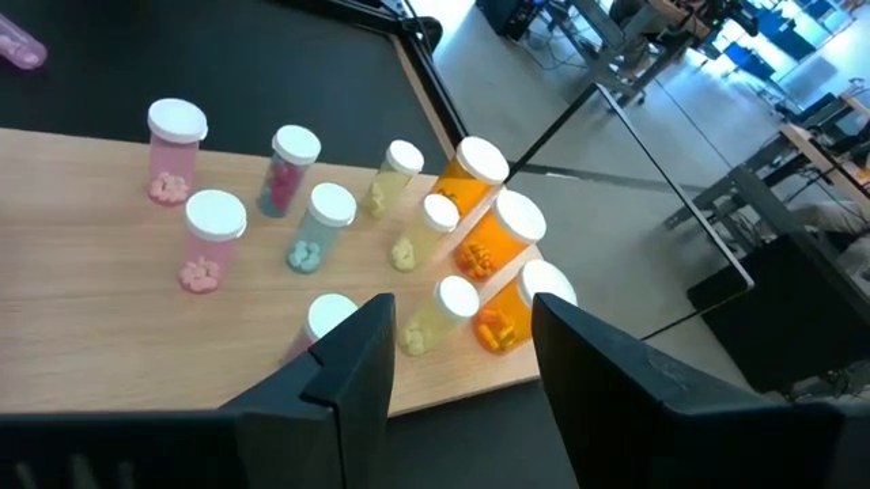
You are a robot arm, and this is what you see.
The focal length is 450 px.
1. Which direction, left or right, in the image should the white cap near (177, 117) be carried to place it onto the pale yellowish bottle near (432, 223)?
right
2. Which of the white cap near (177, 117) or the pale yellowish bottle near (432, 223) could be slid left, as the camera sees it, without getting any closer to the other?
the white cap
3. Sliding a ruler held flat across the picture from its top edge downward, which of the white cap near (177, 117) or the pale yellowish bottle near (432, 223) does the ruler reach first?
the white cap
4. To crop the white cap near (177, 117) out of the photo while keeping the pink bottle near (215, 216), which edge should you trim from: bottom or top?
top
